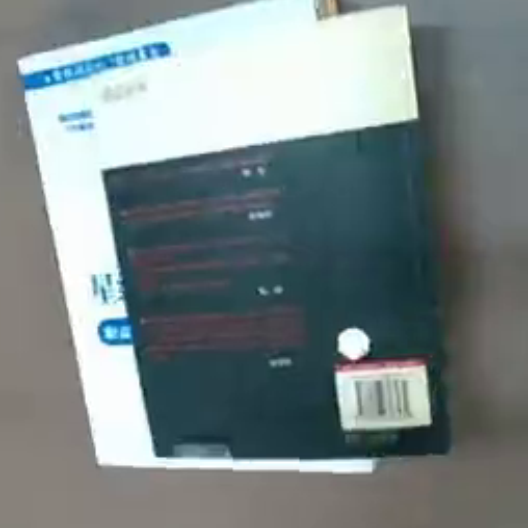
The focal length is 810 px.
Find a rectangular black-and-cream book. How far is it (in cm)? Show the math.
Pixel: (267, 163)
Endpoints: (248, 39), (303, 457)
Apparent span = √((303 − 248)² + (457 − 39)²) = 422 px
Actual span ≈ 20.7 cm
Distance from the camera = focal length × actual span / apparent span = 810 × 20.7 / 422 = 39.7 cm
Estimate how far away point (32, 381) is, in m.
0.551
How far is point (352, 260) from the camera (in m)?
0.379
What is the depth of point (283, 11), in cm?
37.2
